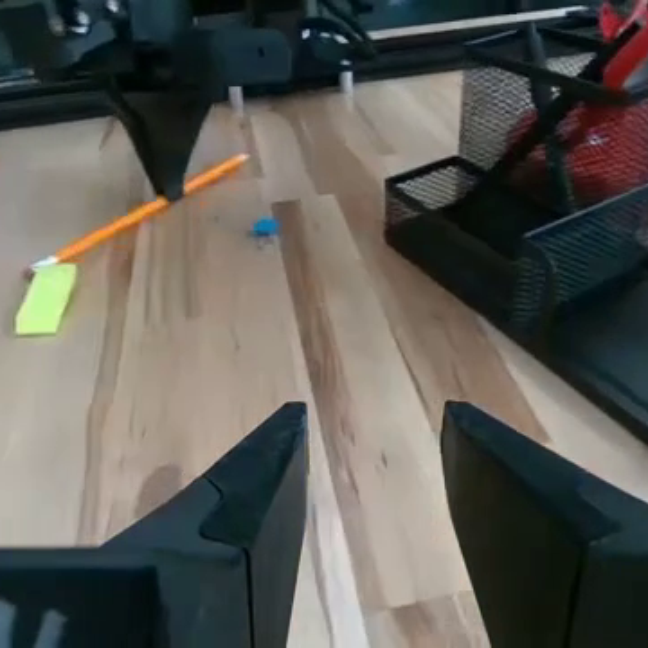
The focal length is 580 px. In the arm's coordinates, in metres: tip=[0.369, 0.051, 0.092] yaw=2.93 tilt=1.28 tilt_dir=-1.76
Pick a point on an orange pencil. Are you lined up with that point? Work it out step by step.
Orange pencil: pixel (216, 171)
Going straight down, the gripper lands: below the image
Offset right in the image ≈ -0.098 m
Offset up in the image ≈ 0.334 m
Image right, in the arm's axes = (cos(yaw), sin(yaw)) = (cos(2.93), sin(2.93)) = (-0.978, 0.210)
Image up, in the arm's axes = (-sin(yaw), cos(yaw)) = (-0.210, -0.978)
Move = offset right × image right + offset up × image up = -0.098 × (-0.978, 0.210) + 0.334 × (-0.210, -0.978) = (0.026, -0.347) m
Goal = tip + move = (0.369, 0.051) + (0.026, -0.347) = (0.395, -0.296) m
Distance to move = √(0.026² + (-0.347)²) = 0.348 m
Lined up (within 0.02 m)? 0.348 ≥ 0.02, so no
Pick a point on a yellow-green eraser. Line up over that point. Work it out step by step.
Yellow-green eraser: pixel (53, 281)
Going straight down, the gripper lands: below the image
Offset right in the image ≈ -0.176 m
Offset up in the image ≈ 0.206 m
Image right, in the arm's axes = (cos(yaw), sin(yaw)) = (cos(2.93), sin(2.93)) = (-0.978, 0.210)
Image up, in the arm's axes = (-sin(yaw), cos(yaw)) = (-0.210, -0.978)
Move = offset right × image right + offset up × image up = -0.176 × (-0.978, 0.210) + 0.206 × (-0.210, -0.978) = (0.129, -0.238) m
Goal = tip + move = (0.369, 0.051) + (0.129, -0.238) = (0.498, -0.187) m
Distance to move = √(0.129² + (-0.238)²) = 0.271 m
Already lined up (within 0.02 m)? 0.271 ≥ 0.02, so no
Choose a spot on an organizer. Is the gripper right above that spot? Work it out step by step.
Organizer: pixel (632, 296)
Going straight down, the gripper lands: below the image
Offset right in the image ≈ 0.135 m
Offset up in the image ≈ 0.163 m
Image right, in the arm's axes = (cos(yaw), sin(yaw)) = (cos(2.93), sin(2.93)) = (-0.978, 0.210)
Image up, in the arm's axes = (-sin(yaw), cos(yaw)) = (-0.210, -0.978)
Move = offset right × image right + offset up × image up = 0.135 × (-0.978, 0.210) + 0.163 × (-0.210, -0.978) = (-0.166, -0.131) m
Goal = tip + move = (0.369, 0.051) + (-0.166, -0.131) = (0.203, -0.080) m
Distance to move = √((-0.166)² + (-0.131)²) = 0.211 m
Lined up (within 0.02 m)? 0.211 ≥ 0.02, so no
